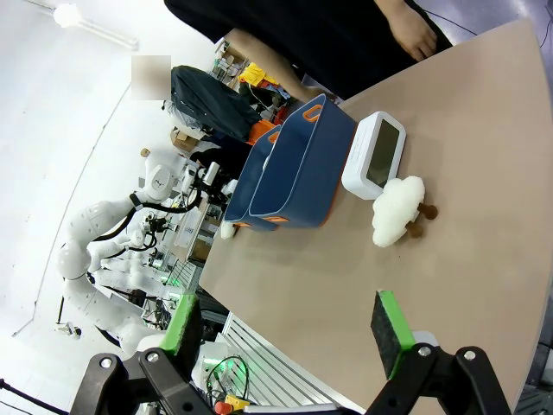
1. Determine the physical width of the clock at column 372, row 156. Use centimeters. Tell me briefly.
To grasp the clock at column 372, row 156, the gripper must open about 8.1 cm.
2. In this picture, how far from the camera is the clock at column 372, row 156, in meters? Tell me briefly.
Looking through the camera, the clock at column 372, row 156 is about 0.451 m away.
